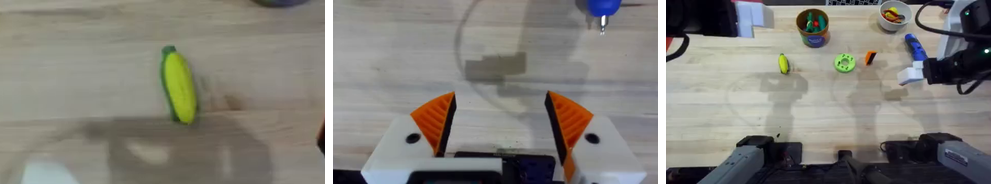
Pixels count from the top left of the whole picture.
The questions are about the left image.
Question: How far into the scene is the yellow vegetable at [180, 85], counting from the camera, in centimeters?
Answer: 48.1 cm

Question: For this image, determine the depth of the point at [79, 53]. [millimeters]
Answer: 524 mm

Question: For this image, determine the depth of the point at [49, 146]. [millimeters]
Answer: 490 mm

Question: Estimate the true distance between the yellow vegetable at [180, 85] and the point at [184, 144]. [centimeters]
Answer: 7.3 cm

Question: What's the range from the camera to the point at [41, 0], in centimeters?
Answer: 54.2 cm

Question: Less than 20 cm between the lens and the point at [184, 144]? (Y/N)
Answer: N

